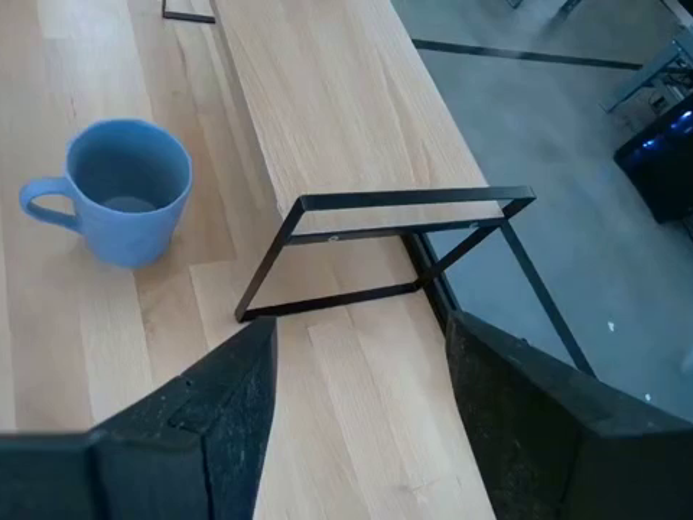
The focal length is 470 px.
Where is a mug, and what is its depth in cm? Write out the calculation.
Position in the image: (124, 182)
Edge pixels: (84, 235), (152, 125)
Span in pixels = √((152 − 84)² + (235 − 125)²) = 129 px
True span ≈ 10.0 cm
Depth = focal length × true span ÷ span in pixels = 470 × 10.0 ÷ 129 = 36.4 cm
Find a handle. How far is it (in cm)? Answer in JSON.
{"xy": [54, 185], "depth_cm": 32.3}
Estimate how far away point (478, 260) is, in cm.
188.2
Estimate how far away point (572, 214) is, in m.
2.279
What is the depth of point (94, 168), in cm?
36.9
